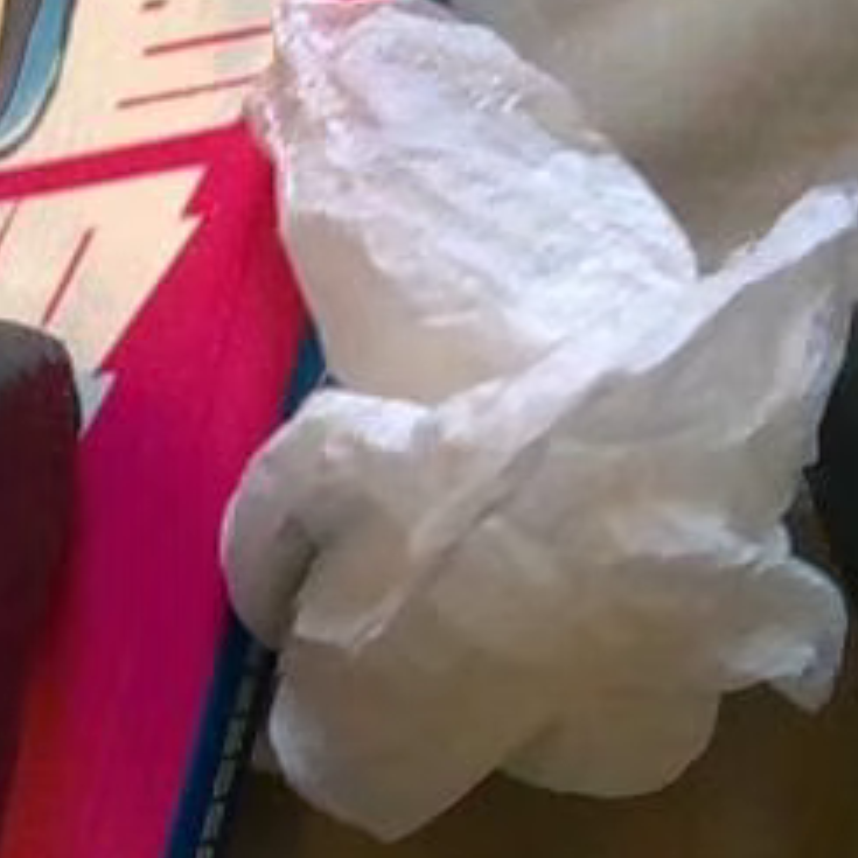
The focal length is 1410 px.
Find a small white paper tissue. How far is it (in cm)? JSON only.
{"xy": [513, 555], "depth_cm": 8.1}
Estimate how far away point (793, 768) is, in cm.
9.8
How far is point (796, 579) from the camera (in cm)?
8.4
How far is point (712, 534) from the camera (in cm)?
8.0
